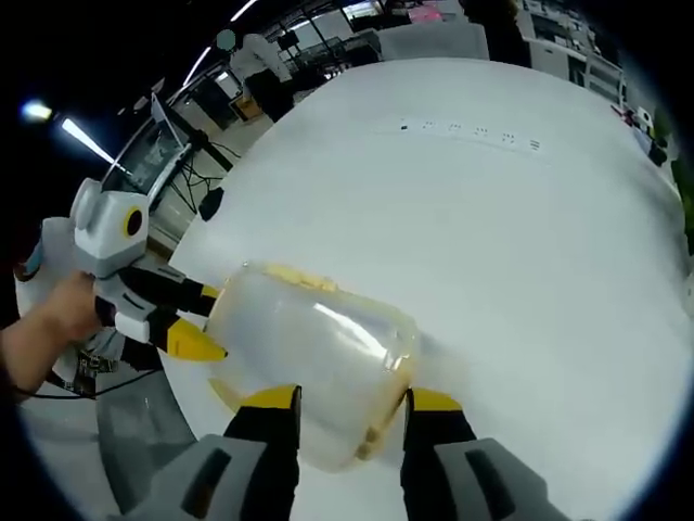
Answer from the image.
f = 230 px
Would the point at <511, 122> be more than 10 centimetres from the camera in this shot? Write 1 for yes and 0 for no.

1

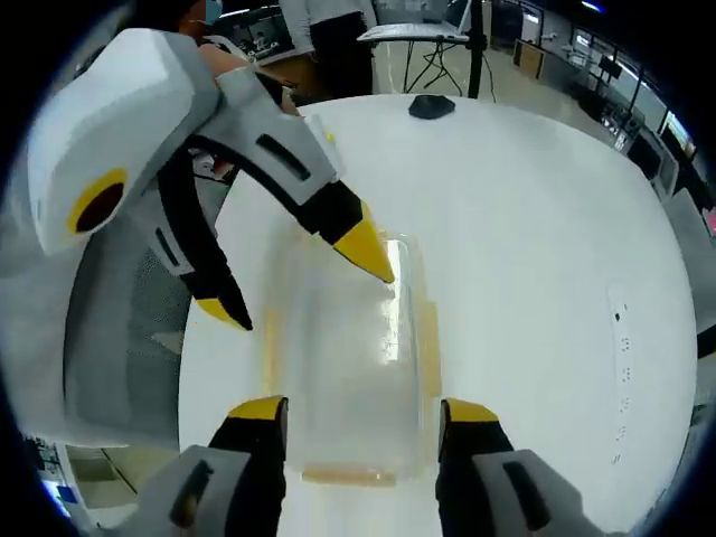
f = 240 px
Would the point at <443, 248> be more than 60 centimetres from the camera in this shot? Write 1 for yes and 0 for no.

0

